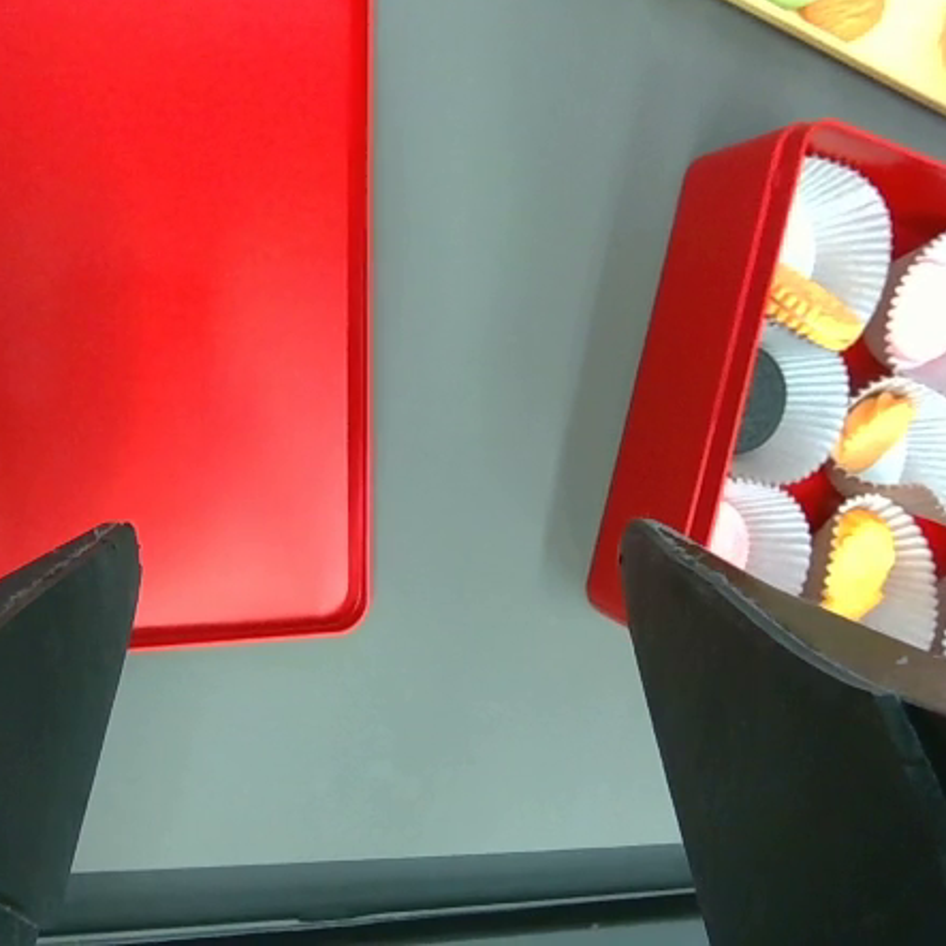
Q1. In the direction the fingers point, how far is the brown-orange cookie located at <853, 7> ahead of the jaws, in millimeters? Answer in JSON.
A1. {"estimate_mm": 283}

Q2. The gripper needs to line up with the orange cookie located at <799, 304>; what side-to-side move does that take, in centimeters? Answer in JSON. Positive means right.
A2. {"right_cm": 16.1}

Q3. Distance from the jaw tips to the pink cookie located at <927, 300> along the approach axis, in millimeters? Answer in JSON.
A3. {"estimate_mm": 205}

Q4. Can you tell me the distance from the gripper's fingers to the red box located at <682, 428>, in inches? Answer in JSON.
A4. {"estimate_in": 7.9}

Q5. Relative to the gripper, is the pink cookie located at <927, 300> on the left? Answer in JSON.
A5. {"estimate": false}

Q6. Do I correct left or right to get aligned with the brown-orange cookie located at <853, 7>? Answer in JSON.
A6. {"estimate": "right"}

